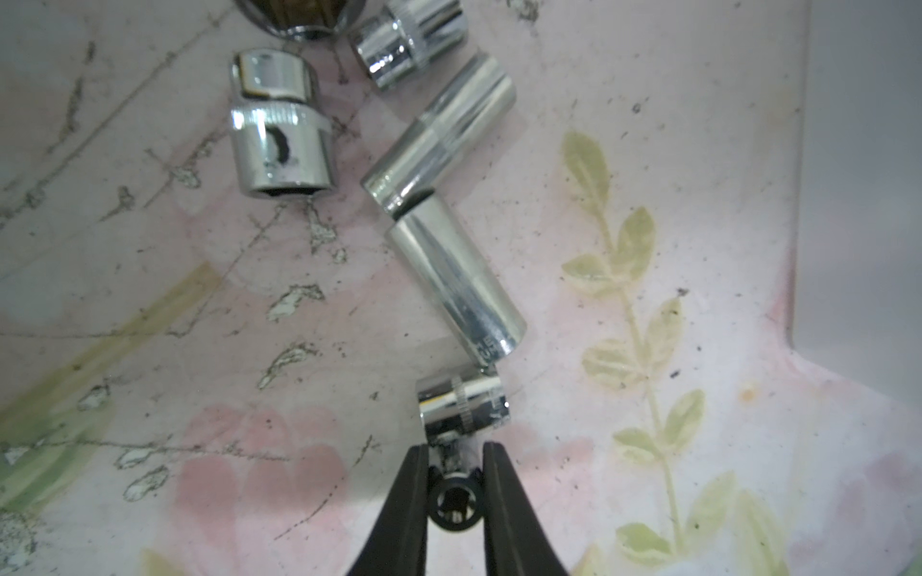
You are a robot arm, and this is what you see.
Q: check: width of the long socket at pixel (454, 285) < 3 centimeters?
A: yes
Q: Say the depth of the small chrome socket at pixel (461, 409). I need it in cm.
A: 9.3 centimeters
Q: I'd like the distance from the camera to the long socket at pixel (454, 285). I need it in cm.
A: 8.9 centimeters
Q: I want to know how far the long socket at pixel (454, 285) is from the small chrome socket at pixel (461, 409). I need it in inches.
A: 1.3 inches
